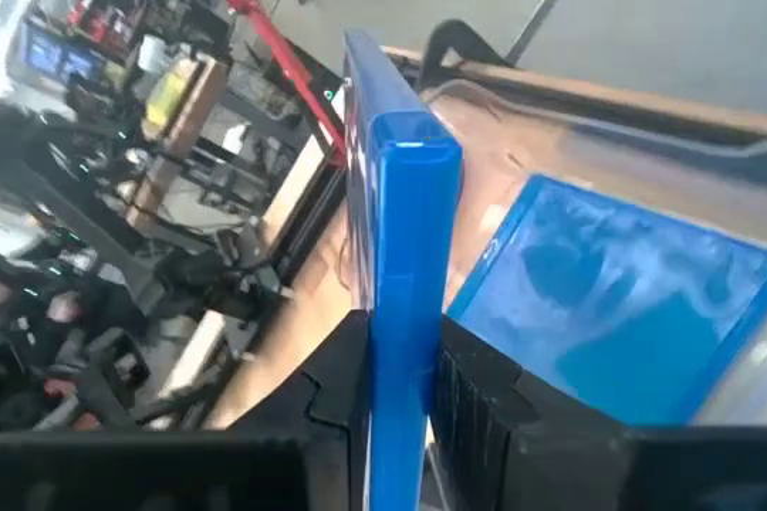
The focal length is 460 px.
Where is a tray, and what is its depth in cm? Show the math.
Position in the image: (612, 307)
Edge pixels: (506, 219), (730, 358)
Span in the image = sqrt((730 - 506)^2 + (358 - 219)^2) = 264 px
Actual span ≈ 17.4 cm
Distance from the camera = focal length * actual span / span in the image = 460 * 17.4 / 264 = 30.3 cm
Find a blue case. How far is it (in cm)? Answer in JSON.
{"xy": [396, 243], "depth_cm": 7.8}
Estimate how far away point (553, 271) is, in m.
0.322
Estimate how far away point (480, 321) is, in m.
0.359
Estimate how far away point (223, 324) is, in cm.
66.5
